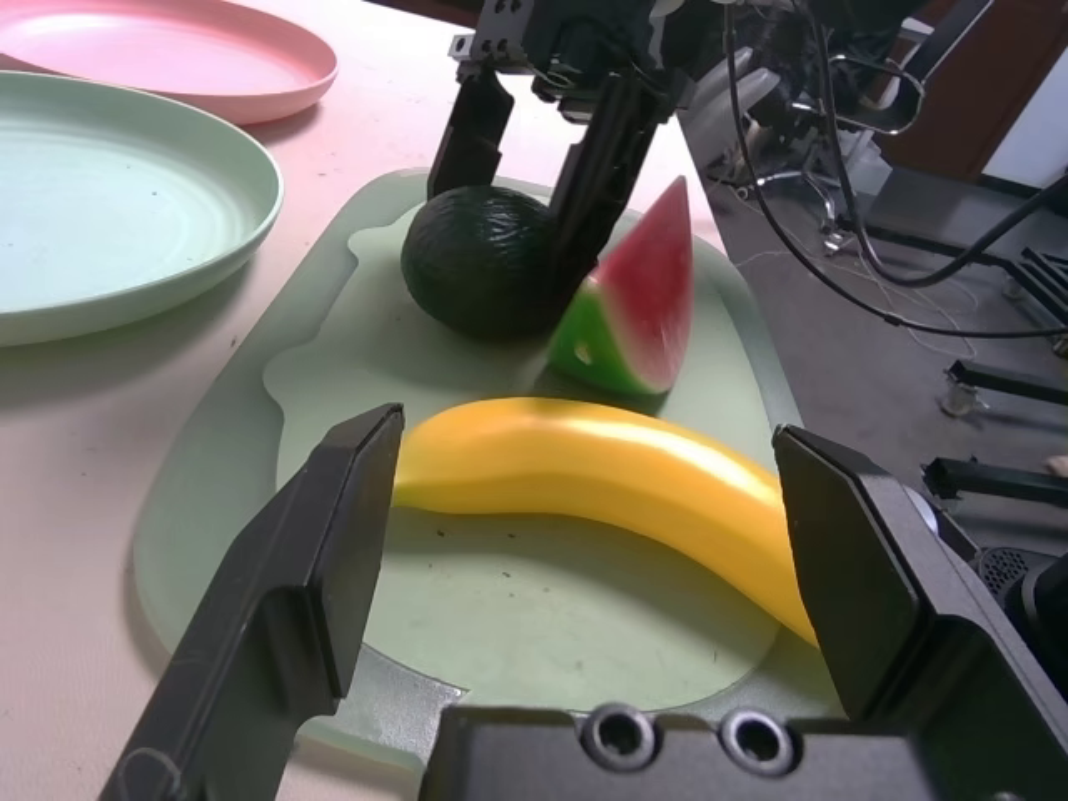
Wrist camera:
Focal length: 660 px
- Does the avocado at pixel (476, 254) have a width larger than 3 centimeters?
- yes
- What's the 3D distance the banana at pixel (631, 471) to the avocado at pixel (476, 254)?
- 9.9 centimeters
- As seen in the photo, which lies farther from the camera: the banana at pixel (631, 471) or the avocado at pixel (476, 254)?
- the avocado
